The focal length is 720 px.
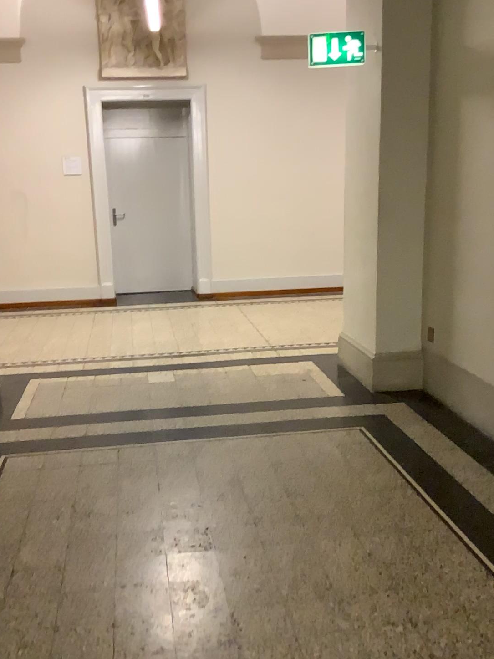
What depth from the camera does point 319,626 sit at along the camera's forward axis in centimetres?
245

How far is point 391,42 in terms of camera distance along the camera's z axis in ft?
15.2

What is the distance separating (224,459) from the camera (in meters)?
3.86

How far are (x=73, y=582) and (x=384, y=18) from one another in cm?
382

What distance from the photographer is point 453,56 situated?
4.33 metres

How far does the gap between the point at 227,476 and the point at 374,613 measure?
127cm

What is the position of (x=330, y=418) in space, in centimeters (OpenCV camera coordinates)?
(51, 55, 445)

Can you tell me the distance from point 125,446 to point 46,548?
112cm

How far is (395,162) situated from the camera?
188 inches

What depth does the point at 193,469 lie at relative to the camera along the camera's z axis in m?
3.73

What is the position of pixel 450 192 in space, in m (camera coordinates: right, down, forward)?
(1.26, -0.85, 4.53)

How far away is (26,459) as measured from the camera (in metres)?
3.91

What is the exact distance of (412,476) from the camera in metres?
3.61

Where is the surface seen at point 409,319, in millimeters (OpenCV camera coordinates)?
(1091, -68, 4908)

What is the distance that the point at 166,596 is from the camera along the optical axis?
264 centimetres
